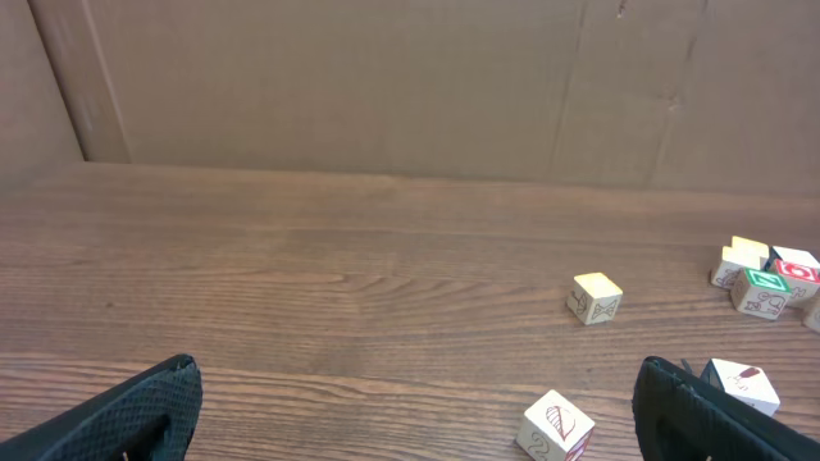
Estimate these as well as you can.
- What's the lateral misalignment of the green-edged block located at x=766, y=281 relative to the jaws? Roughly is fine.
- right: 314 mm
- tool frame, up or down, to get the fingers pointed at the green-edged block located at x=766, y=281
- down
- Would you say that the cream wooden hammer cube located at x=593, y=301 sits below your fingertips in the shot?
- no
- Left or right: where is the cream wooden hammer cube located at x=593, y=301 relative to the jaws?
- right
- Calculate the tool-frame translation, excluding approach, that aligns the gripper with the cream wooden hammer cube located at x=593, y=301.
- right: 150 mm; down: 129 mm
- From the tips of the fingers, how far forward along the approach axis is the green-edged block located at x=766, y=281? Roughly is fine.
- 237 mm
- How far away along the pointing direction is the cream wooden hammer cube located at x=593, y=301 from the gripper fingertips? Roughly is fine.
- 210 mm
